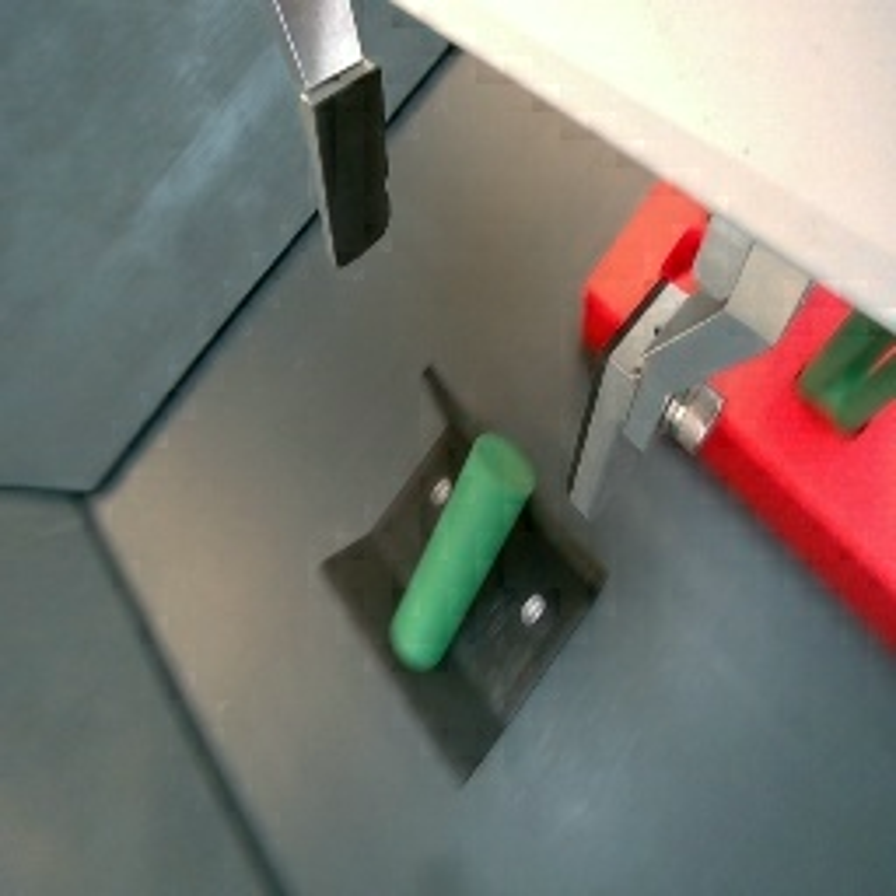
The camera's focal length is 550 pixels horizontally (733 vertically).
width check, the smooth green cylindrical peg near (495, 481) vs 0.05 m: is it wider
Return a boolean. false
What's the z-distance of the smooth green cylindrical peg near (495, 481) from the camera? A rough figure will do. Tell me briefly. It's about 0.25 m away.
